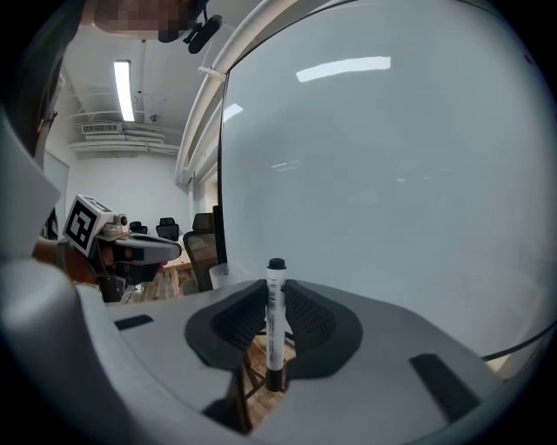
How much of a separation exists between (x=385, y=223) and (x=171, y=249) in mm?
316

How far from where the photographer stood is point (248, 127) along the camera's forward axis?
28.0 cm

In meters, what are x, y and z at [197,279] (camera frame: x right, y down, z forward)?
(-0.626, 0.468, 0.870)

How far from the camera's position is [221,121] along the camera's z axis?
35.9 centimetres

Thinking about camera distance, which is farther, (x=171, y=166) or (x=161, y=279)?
(x=171, y=166)

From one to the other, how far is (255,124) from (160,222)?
3232 mm

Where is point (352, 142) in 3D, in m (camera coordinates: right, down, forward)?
(0.105, -0.109, 0.157)

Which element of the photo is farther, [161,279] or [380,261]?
[161,279]

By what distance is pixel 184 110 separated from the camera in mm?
1694

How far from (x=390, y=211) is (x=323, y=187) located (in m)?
0.099

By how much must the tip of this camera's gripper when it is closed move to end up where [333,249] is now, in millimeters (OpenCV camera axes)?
(91, -8, 81)

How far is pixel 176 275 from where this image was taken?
3.162 ft

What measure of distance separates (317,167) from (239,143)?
223 millimetres

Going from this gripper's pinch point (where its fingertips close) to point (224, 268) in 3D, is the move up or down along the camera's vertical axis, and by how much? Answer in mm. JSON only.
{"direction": "down", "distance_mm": 86}

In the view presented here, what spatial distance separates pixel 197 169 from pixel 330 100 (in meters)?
2.642

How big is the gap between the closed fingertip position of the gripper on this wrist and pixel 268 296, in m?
0.017

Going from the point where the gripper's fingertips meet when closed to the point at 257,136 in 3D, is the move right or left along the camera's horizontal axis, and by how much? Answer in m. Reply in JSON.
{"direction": "left", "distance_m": 0.040}

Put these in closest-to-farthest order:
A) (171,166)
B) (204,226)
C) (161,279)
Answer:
(204,226), (161,279), (171,166)

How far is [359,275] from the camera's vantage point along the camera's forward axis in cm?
16.5

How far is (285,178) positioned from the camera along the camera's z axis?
229 millimetres

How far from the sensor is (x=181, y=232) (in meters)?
2.695

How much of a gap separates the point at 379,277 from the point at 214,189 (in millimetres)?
2700

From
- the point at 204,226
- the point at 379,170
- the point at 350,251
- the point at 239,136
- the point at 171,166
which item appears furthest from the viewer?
the point at 171,166

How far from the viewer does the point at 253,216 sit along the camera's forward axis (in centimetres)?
28.7

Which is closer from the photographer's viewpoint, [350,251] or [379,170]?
[379,170]

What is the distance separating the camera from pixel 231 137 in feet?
1.061

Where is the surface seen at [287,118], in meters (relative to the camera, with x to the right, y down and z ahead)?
(0.018, -0.191, 0.215)
